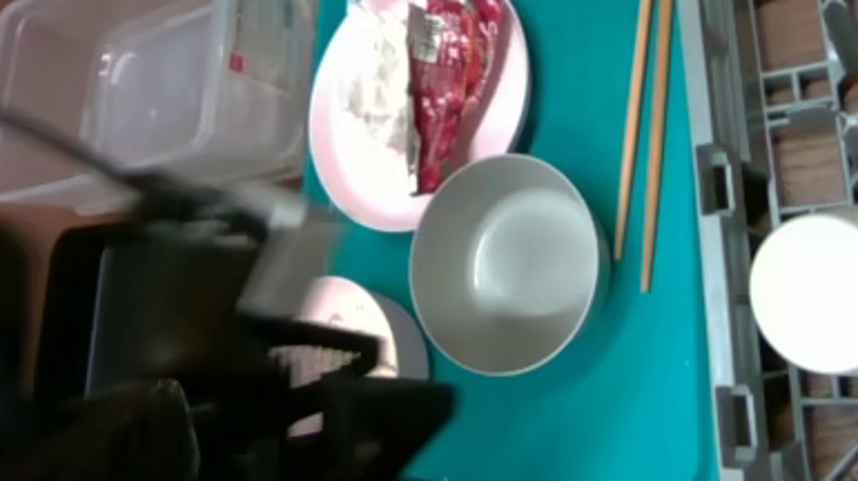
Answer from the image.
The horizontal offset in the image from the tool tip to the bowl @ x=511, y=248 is 1 cm to the left.
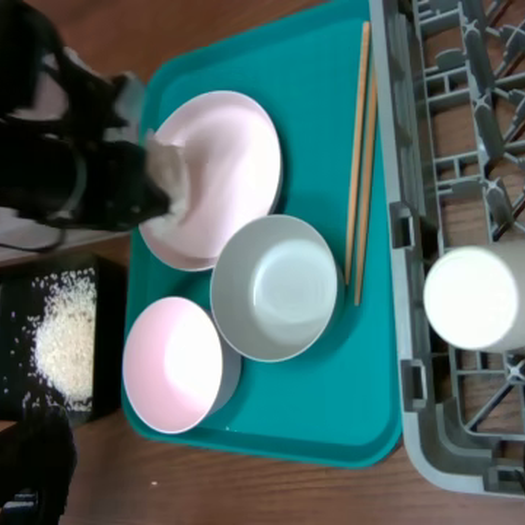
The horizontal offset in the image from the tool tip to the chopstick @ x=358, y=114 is 5 cm to the right.
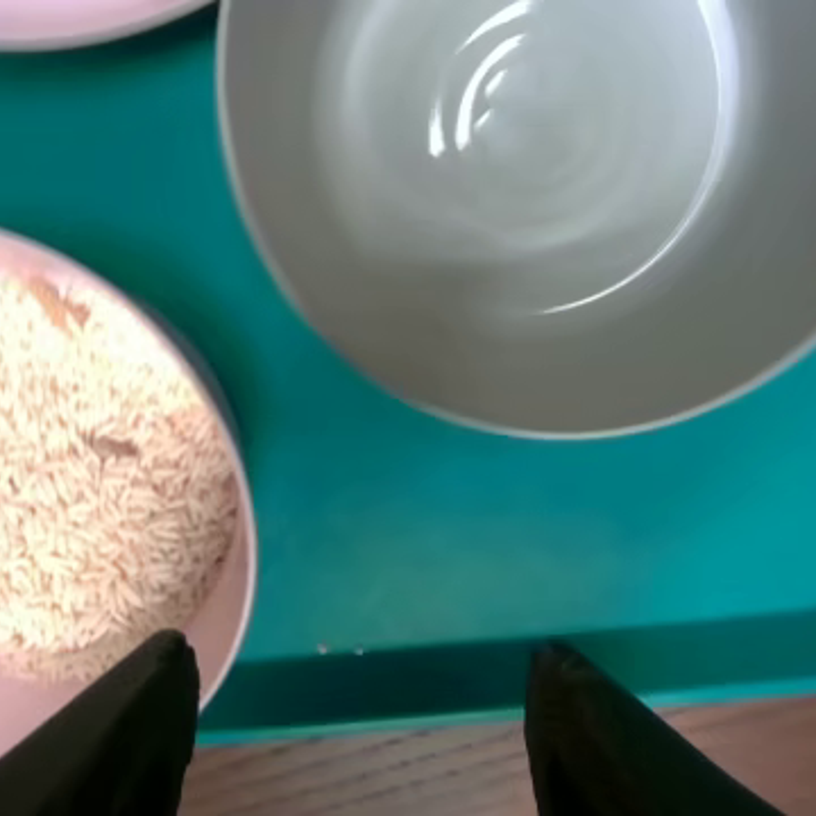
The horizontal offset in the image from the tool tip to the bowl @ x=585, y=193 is 5 cm to the right.
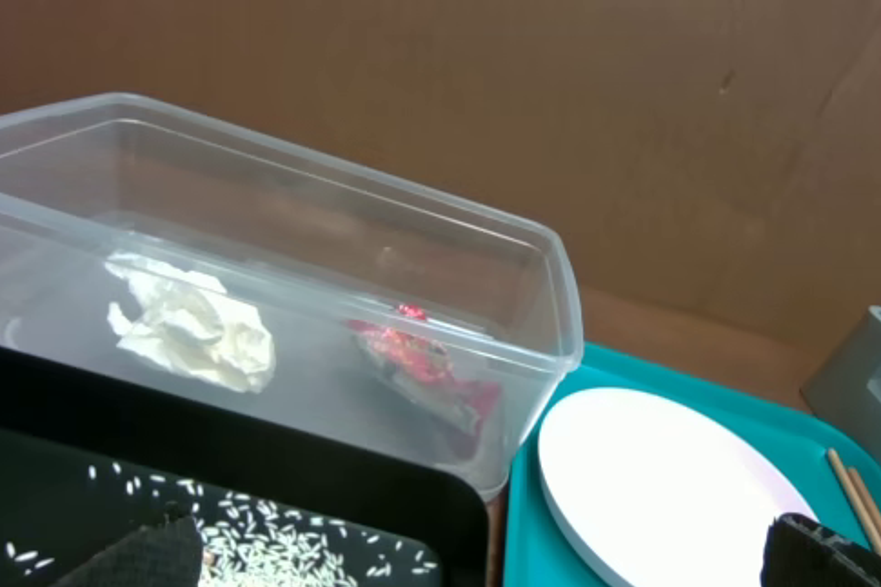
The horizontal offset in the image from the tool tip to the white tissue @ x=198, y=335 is 13 cm to the left.
